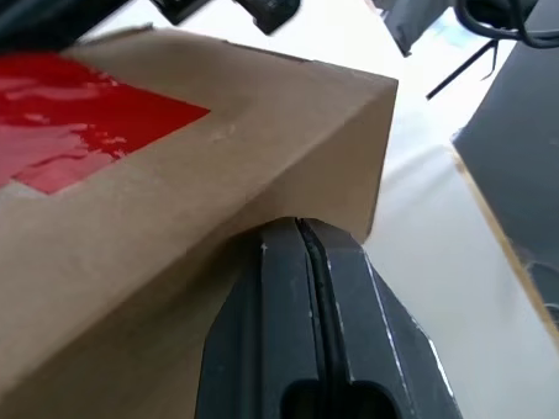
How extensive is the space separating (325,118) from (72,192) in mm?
58

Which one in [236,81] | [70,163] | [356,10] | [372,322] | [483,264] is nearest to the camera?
[372,322]

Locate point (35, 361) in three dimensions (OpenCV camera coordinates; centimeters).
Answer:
(-3.1, 1.9, 6.1)

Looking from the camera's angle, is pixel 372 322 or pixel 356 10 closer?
pixel 372 322

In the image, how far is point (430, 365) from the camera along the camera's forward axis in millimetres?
62

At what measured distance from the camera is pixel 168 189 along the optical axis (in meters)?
0.09

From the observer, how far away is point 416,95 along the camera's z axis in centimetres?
31.9

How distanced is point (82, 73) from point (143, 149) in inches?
1.57

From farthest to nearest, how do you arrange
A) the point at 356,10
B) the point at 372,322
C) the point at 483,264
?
the point at 356,10
the point at 483,264
the point at 372,322

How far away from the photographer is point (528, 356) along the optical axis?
0.19 m

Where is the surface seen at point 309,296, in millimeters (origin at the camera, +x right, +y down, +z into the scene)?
(4, 12, 66)

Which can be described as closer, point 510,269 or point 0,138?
point 0,138

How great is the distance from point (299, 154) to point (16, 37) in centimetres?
7.8

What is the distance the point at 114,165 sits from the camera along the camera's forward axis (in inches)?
3.58

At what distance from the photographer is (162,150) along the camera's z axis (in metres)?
0.10

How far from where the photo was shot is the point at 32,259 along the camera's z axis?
7.2cm

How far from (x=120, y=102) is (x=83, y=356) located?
6.6cm

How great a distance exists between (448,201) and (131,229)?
0.20 metres

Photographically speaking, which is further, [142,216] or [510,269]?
[510,269]

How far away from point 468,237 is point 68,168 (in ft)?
0.64

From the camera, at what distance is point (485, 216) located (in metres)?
0.25

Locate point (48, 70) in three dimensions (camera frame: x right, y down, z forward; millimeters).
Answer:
(-56, -34, 116)

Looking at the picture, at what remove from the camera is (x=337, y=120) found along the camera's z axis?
0.11m
